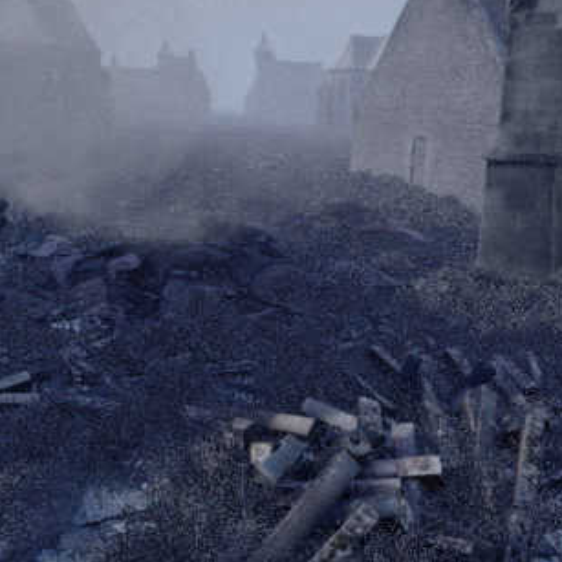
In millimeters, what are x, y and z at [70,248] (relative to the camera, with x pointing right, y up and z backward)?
(-3950, 658, -10651)

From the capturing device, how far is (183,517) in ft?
13.2

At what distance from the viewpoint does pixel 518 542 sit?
4.49 metres

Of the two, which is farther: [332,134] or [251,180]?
[332,134]

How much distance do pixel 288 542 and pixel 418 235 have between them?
10577 millimetres

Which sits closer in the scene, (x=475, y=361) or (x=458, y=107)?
(x=475, y=361)

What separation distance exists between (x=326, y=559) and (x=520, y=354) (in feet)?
13.8

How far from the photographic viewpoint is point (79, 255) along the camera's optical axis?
32.0 feet

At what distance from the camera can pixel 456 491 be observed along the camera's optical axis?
459 centimetres

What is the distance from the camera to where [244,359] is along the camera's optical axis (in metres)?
7.42

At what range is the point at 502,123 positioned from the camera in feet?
32.6

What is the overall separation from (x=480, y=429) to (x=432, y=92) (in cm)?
1803

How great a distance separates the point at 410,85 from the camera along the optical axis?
2271cm

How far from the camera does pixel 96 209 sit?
15543 mm

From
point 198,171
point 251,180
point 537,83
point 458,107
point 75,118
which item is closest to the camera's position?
point 537,83

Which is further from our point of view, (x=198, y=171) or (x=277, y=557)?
(x=198, y=171)

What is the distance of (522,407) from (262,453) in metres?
2.44

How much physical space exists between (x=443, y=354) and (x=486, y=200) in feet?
14.7

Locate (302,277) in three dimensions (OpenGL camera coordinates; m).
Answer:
(0.31, 0.12, -9.38)

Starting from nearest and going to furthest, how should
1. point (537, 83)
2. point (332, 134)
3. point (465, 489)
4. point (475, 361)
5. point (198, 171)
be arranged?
point (465, 489)
point (475, 361)
point (537, 83)
point (198, 171)
point (332, 134)

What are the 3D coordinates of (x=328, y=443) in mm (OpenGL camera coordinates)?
(364, -1292, -5120)

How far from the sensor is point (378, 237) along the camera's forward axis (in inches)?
492

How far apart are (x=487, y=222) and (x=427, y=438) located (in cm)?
594
